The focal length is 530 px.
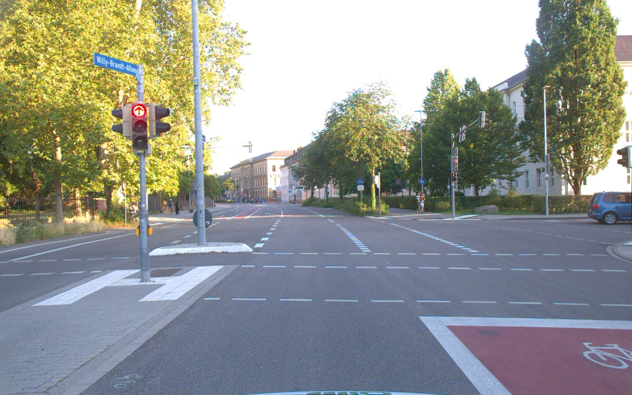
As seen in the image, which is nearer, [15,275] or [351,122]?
[15,275]

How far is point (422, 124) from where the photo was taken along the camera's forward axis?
5518 cm

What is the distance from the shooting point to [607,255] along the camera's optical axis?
14.6 meters

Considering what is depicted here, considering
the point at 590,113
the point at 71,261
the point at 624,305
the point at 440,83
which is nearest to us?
the point at 624,305

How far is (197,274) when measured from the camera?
10718 mm

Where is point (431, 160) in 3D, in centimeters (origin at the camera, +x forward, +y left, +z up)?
(4681, -970, 280)

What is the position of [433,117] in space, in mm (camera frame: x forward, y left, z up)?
(54466, -11509, 7497)

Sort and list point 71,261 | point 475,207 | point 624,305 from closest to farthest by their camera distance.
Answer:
1. point 624,305
2. point 71,261
3. point 475,207

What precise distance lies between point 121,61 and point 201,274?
13.6ft

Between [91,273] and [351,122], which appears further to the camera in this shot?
[351,122]

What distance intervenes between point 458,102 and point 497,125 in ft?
17.1

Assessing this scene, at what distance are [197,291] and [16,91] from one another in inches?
775

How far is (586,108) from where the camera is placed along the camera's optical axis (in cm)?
3848

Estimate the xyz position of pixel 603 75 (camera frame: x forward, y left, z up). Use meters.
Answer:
(38.34, -20.35, 8.14)

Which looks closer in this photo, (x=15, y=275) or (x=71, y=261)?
(x=15, y=275)

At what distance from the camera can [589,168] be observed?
42.2 m

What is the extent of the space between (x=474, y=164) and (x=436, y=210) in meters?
4.95

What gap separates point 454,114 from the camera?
45807 mm

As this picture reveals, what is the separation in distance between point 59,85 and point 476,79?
3584 cm

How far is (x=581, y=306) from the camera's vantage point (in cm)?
781

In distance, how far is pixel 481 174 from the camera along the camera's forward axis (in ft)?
148

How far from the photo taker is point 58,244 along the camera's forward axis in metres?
20.9

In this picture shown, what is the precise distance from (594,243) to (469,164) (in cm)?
2940
